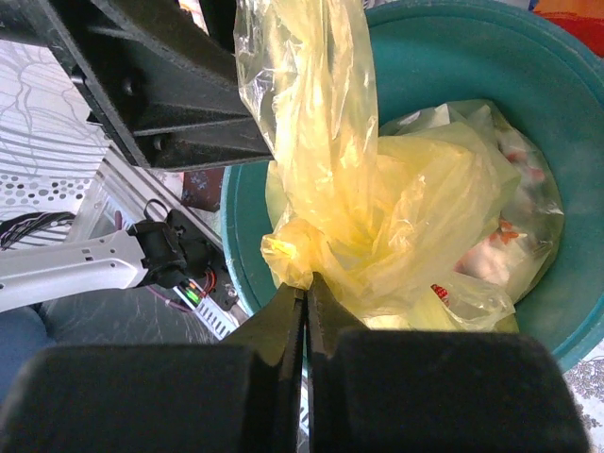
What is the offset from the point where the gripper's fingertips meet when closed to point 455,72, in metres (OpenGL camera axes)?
(0.110, 0.134, -0.115)

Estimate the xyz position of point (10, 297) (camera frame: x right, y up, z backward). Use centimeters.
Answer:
(-30.8, -6.9, -38.0)

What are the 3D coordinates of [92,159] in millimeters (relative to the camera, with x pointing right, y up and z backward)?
(-424, 147, -732)

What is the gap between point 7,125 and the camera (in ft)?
1.921

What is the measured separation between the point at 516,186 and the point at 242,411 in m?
0.300

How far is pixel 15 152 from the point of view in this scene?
0.616 metres

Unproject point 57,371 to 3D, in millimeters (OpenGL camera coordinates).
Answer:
(-23, -13, -33)

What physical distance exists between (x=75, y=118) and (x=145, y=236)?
319 mm

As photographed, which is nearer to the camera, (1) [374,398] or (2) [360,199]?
(1) [374,398]

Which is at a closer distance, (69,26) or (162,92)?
(69,26)

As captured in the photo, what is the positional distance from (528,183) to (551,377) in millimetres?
300

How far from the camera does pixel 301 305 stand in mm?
106

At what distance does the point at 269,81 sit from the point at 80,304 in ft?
2.644

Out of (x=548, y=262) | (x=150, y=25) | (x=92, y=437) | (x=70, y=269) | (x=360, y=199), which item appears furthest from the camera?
(x=70, y=269)

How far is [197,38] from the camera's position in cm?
11.9

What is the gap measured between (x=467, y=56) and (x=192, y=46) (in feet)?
0.667

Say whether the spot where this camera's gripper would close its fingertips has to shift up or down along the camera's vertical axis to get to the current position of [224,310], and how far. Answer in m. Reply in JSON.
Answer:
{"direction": "down", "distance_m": 0.111}

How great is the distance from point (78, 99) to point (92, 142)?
0.091 meters

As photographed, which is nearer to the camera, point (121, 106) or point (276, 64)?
point (276, 64)

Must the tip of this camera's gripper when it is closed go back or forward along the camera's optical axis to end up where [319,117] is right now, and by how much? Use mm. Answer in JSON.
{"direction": "back", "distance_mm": 35}

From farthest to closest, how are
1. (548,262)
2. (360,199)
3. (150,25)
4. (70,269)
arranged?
(70,269)
(548,262)
(360,199)
(150,25)

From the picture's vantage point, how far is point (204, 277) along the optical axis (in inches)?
23.99

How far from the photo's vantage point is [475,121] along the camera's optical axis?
0.275 m

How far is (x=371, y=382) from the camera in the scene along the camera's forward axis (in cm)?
3.2

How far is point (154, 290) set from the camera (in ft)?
2.198

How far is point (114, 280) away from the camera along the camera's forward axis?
1.526 ft

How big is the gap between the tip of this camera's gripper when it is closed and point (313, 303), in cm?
4.5
